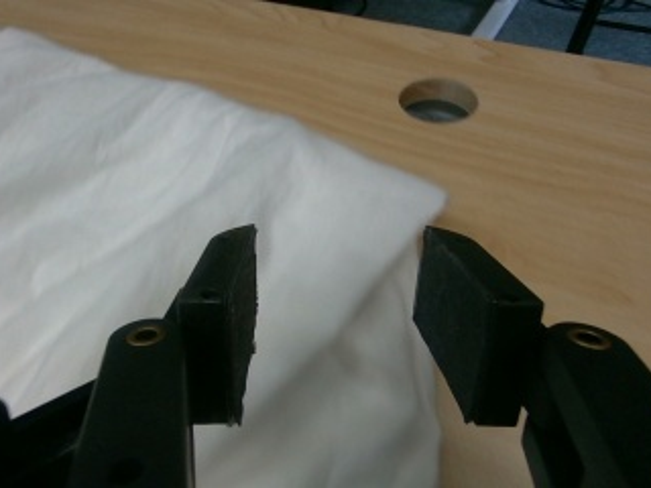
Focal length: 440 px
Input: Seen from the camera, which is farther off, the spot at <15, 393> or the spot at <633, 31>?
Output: The spot at <633, 31>, by depth.
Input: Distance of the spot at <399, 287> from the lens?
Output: About 0.206 m from the camera.
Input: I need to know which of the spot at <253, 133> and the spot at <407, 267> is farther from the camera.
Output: The spot at <253, 133>, it's more distant.
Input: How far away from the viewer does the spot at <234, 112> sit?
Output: The spot at <234, 112> sits about 0.271 m away.
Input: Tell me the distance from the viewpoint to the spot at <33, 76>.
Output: Around 0.315 m.
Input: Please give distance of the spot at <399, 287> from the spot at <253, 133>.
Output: Roughly 0.126 m.
